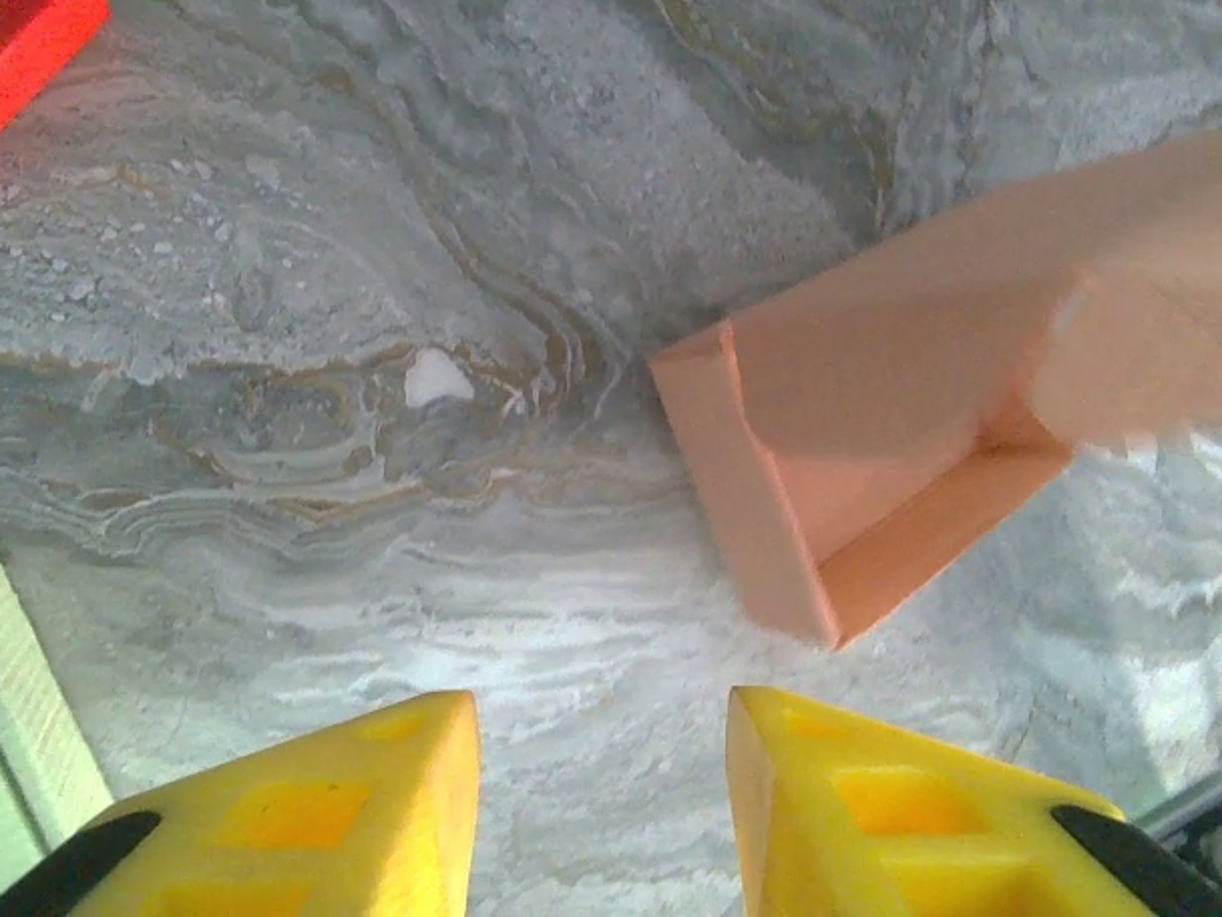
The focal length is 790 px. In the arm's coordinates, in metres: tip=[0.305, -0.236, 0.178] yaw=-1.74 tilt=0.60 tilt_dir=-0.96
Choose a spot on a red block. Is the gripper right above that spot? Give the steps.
Red block: pixel (19, 13)
Spot straight below the gripper: (369, 533)
Error right in the picture ~ -0.078 m
Error up in the picture ~ 0.126 m
Picture right, in the arm's axes = (cos(yaw), sin(yaw)) = (cos(-1.74), sin(-1.74)) = (-0.168, -0.986)
Picture up, in the arm's axes = (-sin(yaw), cos(yaw)) = (0.986, -0.168)
Move = error right * picture right + error up * picture up = -0.078 * (-0.168, -0.986) + 0.126 * (0.986, -0.168) = (0.137, 0.056) m
New position = tip + move = (0.305, -0.236) + (0.137, 0.056) = (0.442, -0.180) m
Length of the move = sqrt(0.137**2 + 0.056**2) = 0.148 m
Lined up (within 0.02 m)? 0.148 >= 0.02, so no
